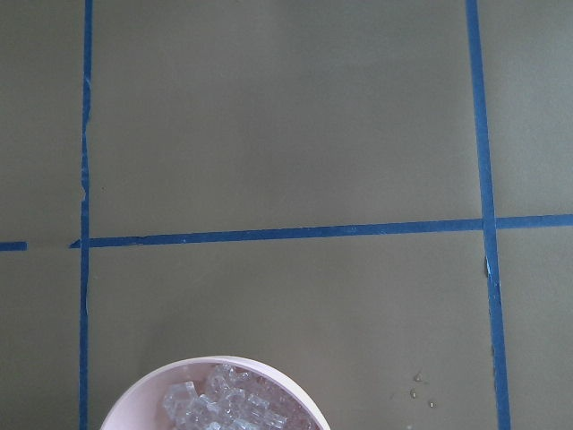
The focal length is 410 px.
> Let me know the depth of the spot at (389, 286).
38.1 cm.
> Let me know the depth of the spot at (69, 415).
43.0 cm.
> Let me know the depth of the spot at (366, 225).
39.0 cm.
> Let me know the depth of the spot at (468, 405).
36.1 cm.
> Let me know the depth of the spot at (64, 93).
46.3 cm.
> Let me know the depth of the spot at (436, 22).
39.3 cm.
